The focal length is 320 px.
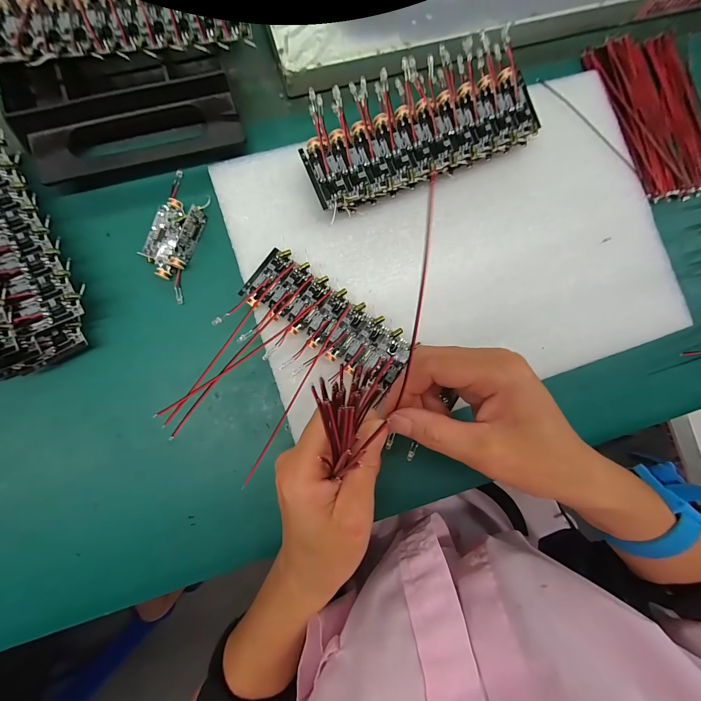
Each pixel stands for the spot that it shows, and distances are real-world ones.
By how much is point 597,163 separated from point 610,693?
1.075ft

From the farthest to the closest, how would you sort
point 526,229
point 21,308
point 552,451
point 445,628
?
point 526,229, point 21,308, point 445,628, point 552,451

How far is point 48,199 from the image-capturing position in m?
0.210

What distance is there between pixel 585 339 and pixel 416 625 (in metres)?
0.220

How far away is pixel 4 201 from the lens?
0.665ft

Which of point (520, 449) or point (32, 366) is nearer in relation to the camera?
point (520, 449)

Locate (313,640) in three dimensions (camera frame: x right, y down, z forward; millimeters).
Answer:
(-23, 184, 203)

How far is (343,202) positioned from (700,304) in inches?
12.23

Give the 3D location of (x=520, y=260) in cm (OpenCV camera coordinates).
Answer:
(12.9, -6.8, 24.2)

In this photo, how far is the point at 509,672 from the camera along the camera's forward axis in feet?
0.514

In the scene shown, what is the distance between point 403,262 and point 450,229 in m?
0.046

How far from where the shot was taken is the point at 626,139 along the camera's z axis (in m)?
0.257

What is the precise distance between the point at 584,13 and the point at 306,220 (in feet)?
0.915

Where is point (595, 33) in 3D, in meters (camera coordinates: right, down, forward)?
(0.211, -0.273, 0.275)

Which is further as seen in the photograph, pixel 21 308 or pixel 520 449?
pixel 21 308

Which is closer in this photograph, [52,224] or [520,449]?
[520,449]

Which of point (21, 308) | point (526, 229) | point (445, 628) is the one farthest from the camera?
point (526, 229)

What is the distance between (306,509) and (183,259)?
0.600 feet

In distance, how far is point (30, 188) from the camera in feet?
0.676

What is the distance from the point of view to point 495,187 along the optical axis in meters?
0.243

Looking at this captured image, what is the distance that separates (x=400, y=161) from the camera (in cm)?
21.2

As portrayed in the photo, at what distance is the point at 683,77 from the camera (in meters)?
0.272

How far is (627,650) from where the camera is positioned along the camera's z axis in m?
0.149
